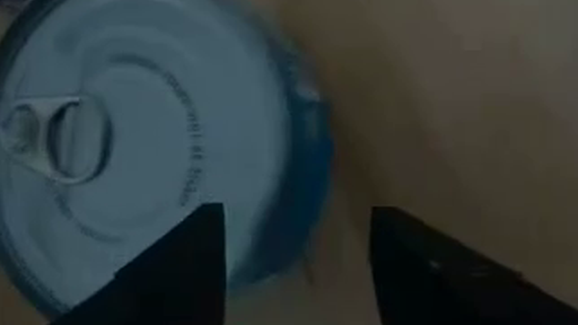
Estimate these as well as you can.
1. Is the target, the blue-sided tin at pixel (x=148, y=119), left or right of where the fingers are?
left
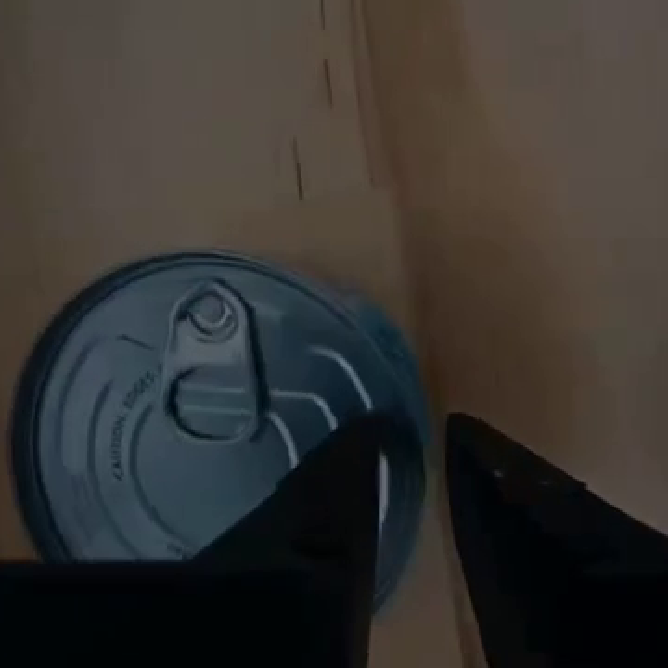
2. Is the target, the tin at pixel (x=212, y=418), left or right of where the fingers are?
left
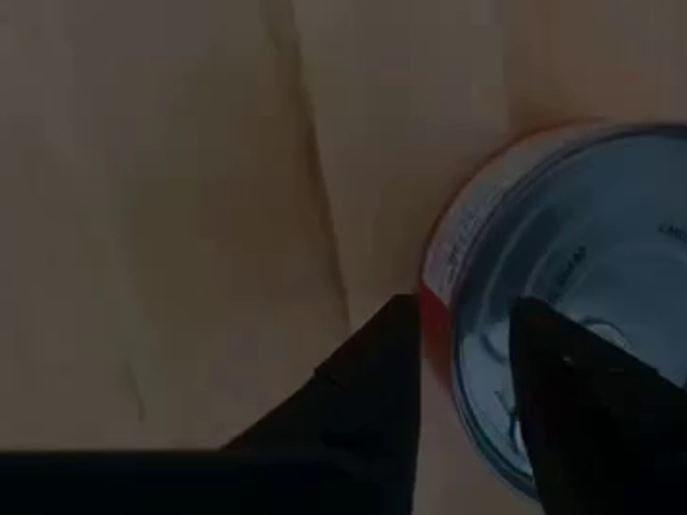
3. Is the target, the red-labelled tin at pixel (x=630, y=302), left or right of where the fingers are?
right
